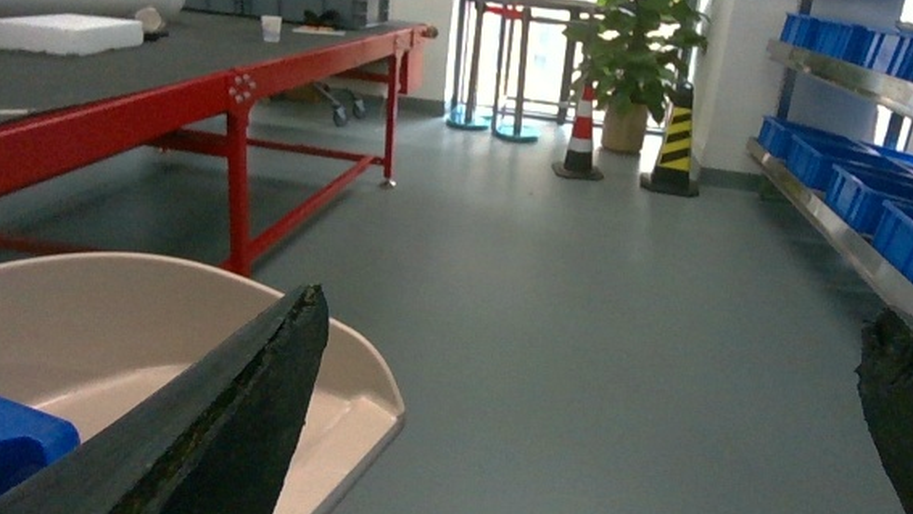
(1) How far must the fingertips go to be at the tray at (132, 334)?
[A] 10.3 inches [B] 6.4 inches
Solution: [A]
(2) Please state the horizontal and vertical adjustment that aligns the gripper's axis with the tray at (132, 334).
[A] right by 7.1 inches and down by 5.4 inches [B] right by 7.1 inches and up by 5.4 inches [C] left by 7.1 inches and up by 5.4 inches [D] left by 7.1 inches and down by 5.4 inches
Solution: [D]
